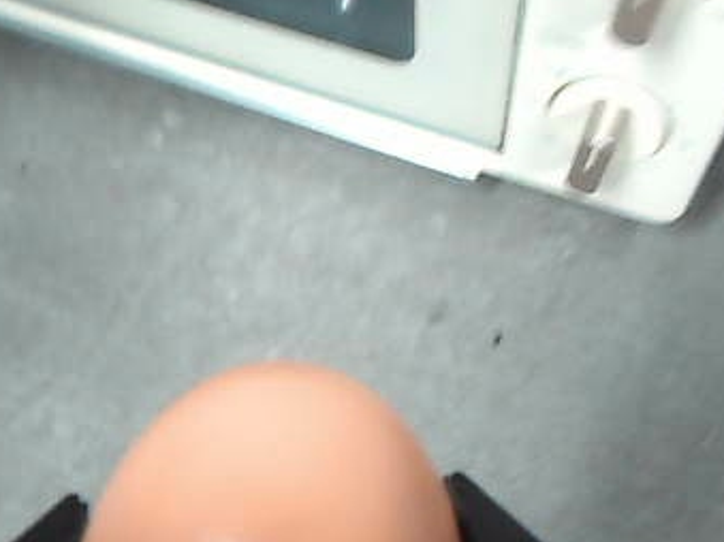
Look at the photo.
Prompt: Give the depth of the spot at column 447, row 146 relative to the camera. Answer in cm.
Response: 36.8 centimetres from the camera.

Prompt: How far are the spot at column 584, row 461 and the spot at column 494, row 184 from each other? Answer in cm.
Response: About 11.6 centimetres.

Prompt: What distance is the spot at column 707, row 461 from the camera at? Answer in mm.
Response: Estimated at 344 millimetres.

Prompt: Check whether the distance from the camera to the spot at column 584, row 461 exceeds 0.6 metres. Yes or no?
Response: No.

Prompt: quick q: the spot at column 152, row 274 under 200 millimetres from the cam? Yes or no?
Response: No.

